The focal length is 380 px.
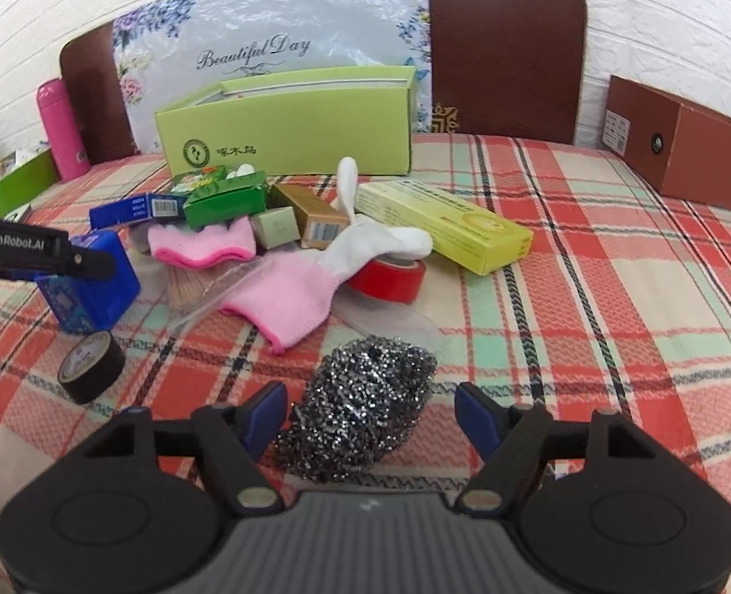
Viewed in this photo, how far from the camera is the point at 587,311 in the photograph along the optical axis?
0.703 feet

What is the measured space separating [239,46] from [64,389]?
1.538 ft

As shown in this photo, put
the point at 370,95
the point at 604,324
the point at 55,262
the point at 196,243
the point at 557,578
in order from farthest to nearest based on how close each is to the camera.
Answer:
the point at 370,95, the point at 196,243, the point at 604,324, the point at 55,262, the point at 557,578

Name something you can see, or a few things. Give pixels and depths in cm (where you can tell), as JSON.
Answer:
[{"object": "steel wool scrubber", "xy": [363, 404], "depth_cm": 12.8}, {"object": "yellow carton", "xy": [445, 224], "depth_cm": 23.2}, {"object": "brown box", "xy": [693, 141]}, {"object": "red tape roll", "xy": [389, 278], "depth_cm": 20.7}, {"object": "black tape roll", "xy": [91, 368], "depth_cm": 16.9}]

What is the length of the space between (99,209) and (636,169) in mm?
547

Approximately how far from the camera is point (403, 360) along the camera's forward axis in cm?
14.1

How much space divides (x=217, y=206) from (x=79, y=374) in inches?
5.81

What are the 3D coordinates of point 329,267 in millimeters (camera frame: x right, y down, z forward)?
(-20, -16, 209)

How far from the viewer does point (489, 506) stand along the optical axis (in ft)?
0.178

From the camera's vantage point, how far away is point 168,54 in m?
0.426

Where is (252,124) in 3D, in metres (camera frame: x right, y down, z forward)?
(-0.111, -0.168, 0.338)

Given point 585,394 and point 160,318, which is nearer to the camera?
point 585,394

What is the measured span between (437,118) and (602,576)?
0.517 m

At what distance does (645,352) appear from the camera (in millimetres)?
184

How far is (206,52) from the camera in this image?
0.427m

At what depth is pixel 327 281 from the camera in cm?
20.5

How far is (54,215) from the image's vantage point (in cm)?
38.0

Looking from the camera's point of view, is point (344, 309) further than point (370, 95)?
No
